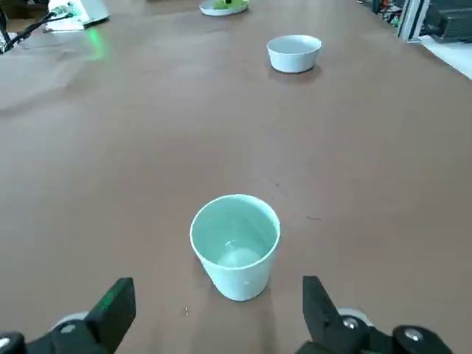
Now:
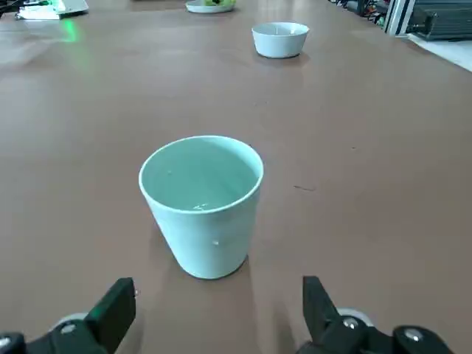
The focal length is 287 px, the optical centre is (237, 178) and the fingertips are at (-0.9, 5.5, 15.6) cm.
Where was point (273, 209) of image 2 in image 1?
[289, 239]
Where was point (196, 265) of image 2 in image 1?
[232, 293]
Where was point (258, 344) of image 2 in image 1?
[278, 351]
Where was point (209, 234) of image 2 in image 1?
[242, 278]
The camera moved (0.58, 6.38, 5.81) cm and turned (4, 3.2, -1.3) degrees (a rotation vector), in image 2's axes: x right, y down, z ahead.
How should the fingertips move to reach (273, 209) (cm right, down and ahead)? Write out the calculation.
In image 1: (289, 239)
Lens distortion: small
Without the rotation = (289, 239) rotated by (-4, -3.2, 1.3) degrees = (272, 261)
Parallax in y = 261 - 209 = 52 px
Pixels from centre = 261 - 178 = 83 px
Depth = (focal length * move down - pixels from centre * move ahead) / parallax = (287 * 6.38 - 83 * 5.81) / 52 = (1831.06 - 482.23) / 52 = 1348.83 / 52 = 25.9 cm
Right of the camera ~ 3.4 cm
Down from the camera ~ 2.9 cm
From the fingertips = (right, down, depth) - fingertips = (3.4, 2.9, 25.9) - (-0.9, 5.5, 15.6) = (4.3, -2.6, 10.3) cm
Between the fingers? no
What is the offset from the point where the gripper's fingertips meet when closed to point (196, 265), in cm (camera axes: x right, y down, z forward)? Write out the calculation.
In image 1: (232, 293)
Lens distortion: small
Without the rotation = (232, 293) rotated by (-4, -3.2, 1.3) degrees = (213, 317)
Parallax in y = 317 - 265 = 52 px
Pixels from centre = 317 - 178 = 139 px
Depth = (focal length * move down - pixels from centre * move ahead) / parallax = (287 * 6.38 - 139 * 5.81) / 52 = (1831.06 - 807.59) / 52 = 1023.47 / 52 = 19.7 cm
Right of the camera = (x - centre x) * depth / focal length = (196 - 237) * 19.7 / 287 = -2.8 cm
Down from the camera = (y - centre y) * depth / focal length = (265 - 178) * 19.7 / 287 = 6.0 cm
From the fingertips = (right, down, depth) - fingertips = (-2.8, 6.0, 19.7) - (-0.9, 5.5, 15.6) = (-1.9, 0.5, 4.1) cm
Between the fingers? no
